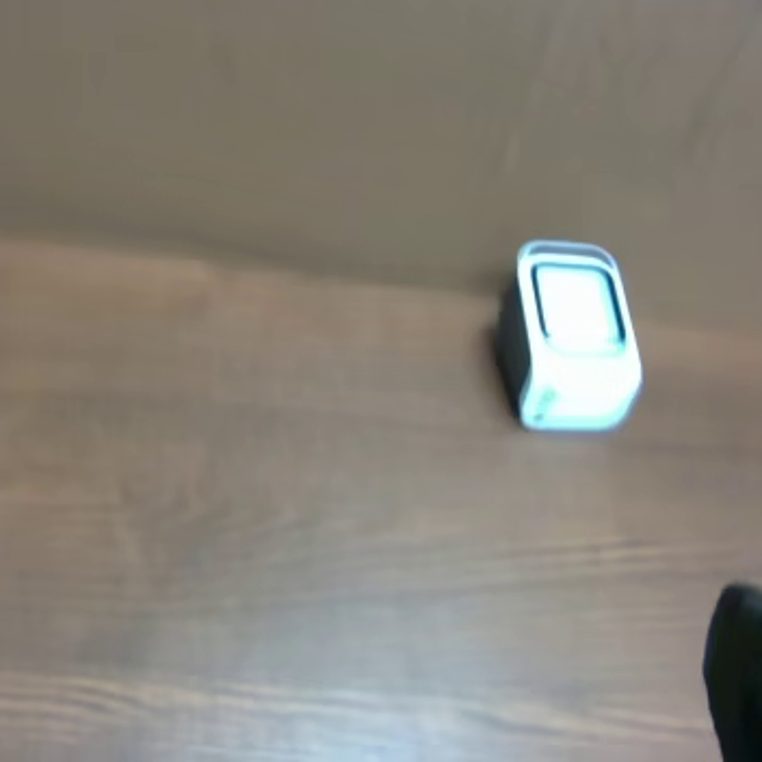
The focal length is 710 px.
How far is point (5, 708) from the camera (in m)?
0.365
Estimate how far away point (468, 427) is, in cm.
54.7
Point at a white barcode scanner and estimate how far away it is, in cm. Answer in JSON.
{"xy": [566, 336], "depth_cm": 53.1}
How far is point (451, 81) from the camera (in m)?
0.530
